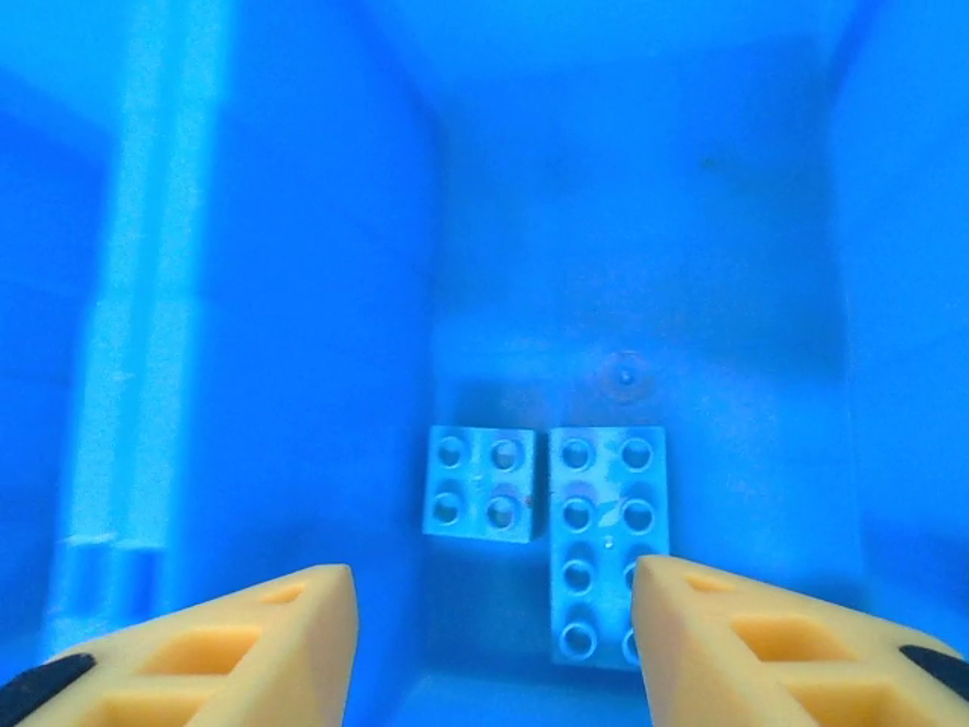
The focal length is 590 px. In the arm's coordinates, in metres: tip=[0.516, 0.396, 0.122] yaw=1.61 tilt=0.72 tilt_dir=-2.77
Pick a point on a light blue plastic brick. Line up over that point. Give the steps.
Light blue plastic brick: pixel (607, 488)
Spot straight below the gripper: (564, 551)
Offset right in the picture ≈ 0.013 m
Offset up in the picture ≈ 0.017 m
Picture right, in the arm's axes = (cos(yaw), sin(yaw)) = (cos(1.61), sin(1.61)) = (-0.039, 0.999)
Picture up, in the arm's axes = (-sin(yaw), cos(yaw)) = (-0.999, -0.039)
Move = offset right · picture right + offset up · picture up = 0.013 · (-0.039, 0.999) + 0.017 · (-0.999, -0.039) = (-0.017, 0.012) m
Goal = tip + move = (0.516, 0.396) + (-0.017, 0.012) = (0.499, 0.408) m
Distance to move = √((-0.017)² + 0.012²) = 0.021 m
Lined up to begin with (within 0.02 m)? 0.021 ≥ 0.02, so no
